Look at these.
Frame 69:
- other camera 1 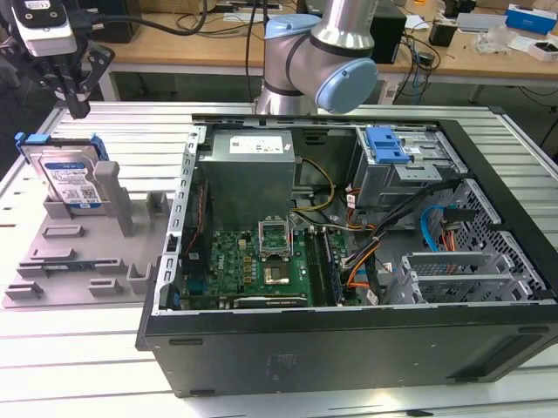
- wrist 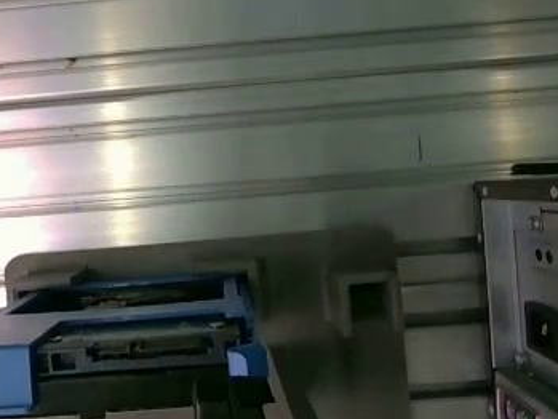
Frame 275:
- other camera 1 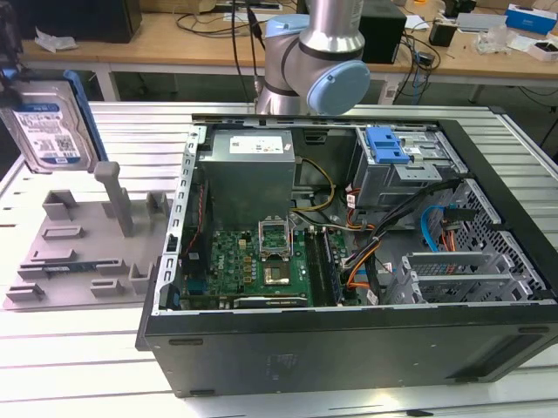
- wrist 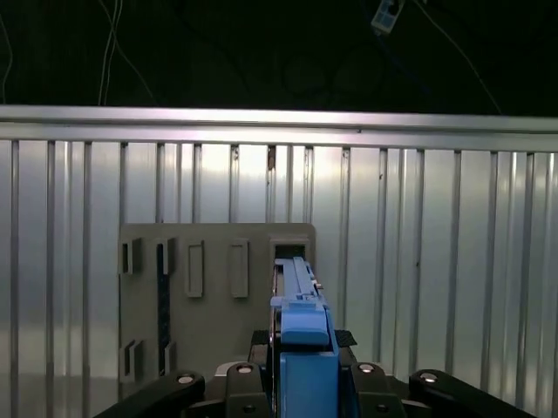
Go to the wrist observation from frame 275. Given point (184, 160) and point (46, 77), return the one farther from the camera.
Point (46, 77) is the farther one.
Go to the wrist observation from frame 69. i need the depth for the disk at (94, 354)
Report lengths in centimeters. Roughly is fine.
I'd estimate 20 cm.
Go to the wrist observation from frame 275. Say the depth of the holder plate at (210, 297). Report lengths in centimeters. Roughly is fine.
It's roughly 37 cm from the lens.
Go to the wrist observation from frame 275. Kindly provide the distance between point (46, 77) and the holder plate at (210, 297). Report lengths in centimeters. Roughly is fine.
That's roughly 127 cm.
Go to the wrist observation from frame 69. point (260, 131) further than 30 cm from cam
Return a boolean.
True
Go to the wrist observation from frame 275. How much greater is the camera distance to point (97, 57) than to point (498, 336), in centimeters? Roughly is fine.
Around 83 cm, I think.
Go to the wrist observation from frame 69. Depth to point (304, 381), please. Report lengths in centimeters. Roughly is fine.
Looks like 36 cm.
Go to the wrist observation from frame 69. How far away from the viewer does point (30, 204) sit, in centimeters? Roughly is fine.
About 35 cm from the camera.
